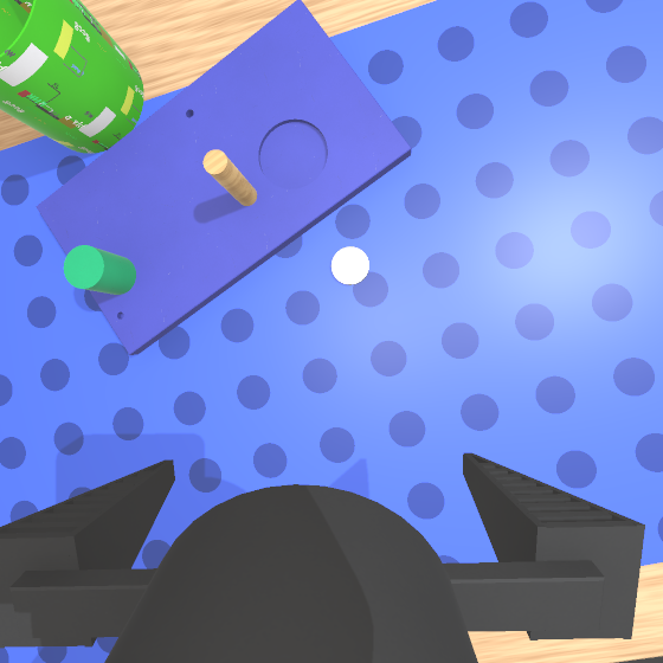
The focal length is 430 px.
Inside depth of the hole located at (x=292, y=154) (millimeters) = 3 millimeters
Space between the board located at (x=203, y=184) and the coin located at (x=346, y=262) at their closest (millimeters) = 21 millimeters
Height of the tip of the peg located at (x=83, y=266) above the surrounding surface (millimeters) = 30 millimeters
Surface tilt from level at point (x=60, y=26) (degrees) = 90 deg
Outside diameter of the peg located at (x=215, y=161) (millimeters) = 12 millimeters
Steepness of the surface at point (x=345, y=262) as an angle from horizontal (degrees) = 0 deg
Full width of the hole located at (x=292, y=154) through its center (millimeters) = 41 millimeters
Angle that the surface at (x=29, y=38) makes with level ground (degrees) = 89 deg
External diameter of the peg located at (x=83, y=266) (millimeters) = 24 millimeters
